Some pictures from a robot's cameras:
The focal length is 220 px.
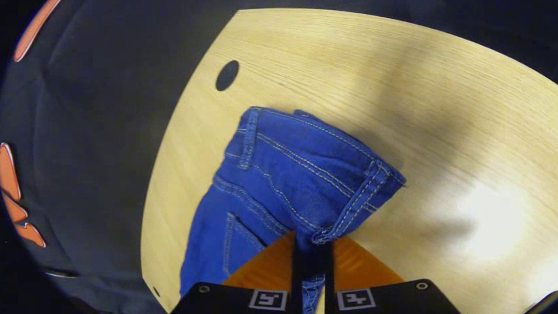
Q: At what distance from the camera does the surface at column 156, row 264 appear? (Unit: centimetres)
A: 45.5
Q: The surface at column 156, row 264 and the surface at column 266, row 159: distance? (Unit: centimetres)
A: 54.7
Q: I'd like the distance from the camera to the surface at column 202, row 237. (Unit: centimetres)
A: 26.0
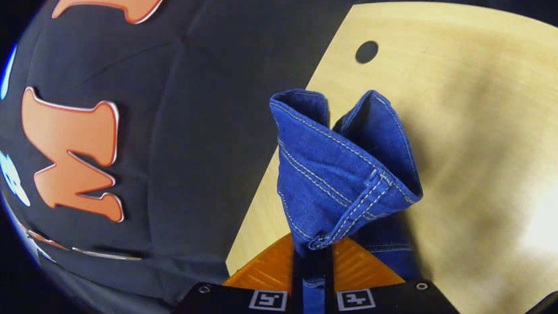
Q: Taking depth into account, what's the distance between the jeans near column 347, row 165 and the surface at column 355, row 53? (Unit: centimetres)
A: 38.0
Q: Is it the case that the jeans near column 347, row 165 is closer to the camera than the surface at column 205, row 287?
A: nope
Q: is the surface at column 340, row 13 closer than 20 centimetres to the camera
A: nope
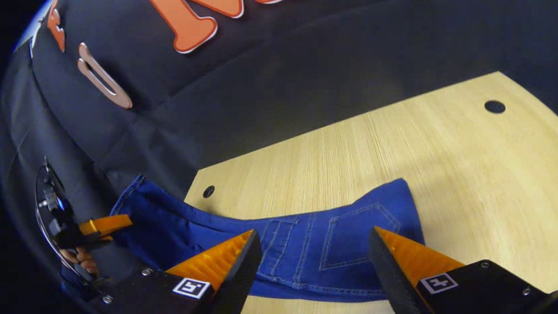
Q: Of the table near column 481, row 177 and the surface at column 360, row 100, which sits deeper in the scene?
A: surface at column 360, row 100
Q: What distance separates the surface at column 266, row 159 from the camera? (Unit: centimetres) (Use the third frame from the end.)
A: 20.1
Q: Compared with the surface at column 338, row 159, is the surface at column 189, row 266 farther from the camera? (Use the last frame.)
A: nope
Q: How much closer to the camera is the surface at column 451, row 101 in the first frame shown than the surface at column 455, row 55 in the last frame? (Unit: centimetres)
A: 21.0
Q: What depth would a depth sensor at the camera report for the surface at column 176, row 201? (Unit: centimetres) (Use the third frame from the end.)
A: 35.8
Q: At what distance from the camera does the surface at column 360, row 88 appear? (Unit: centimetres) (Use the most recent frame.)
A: 46.3
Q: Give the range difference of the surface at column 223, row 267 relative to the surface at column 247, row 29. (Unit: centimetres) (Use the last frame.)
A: -25.0
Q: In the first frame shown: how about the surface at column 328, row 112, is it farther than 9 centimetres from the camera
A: yep
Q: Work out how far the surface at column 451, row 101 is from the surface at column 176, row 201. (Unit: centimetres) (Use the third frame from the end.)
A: 42.4
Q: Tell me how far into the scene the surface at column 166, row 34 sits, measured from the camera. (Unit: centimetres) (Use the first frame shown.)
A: 29.3
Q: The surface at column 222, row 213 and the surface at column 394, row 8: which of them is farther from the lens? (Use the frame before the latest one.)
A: surface at column 222, row 213
